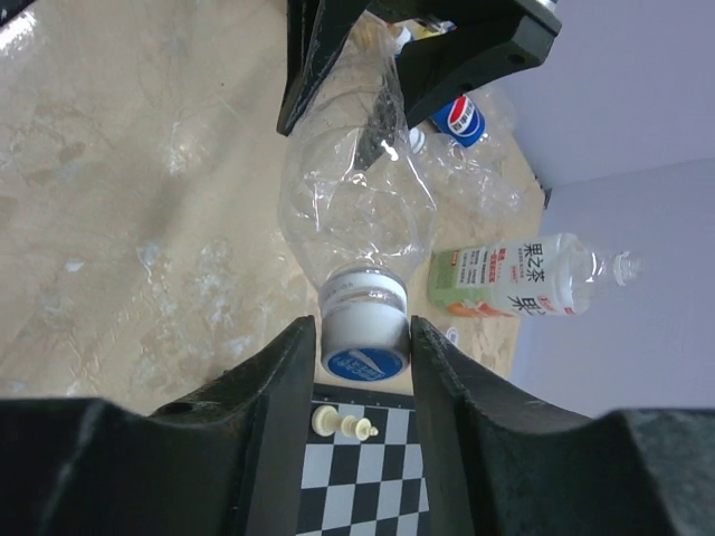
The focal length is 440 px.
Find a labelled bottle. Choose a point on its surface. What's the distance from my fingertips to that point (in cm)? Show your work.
Where the fingertips would meet: pixel (362, 327), depth ≈ 14.9 cm
Labelled bottle: pixel (542, 276), depth ≈ 45.6 cm
Ahead = object depth − fingertip depth = 45.6 − 14.9 = 30.7 cm
Right of the fingertips ≈ 18.4 cm
Down from the fingertips ≈ -1.6 cm
Straight-line distance = √(ahead² + right² + down²) = √(30.7² + 18.4² + (-1.6)²) = 35.8 cm
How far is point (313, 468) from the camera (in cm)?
37.6
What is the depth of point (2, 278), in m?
0.250
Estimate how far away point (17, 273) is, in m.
0.255
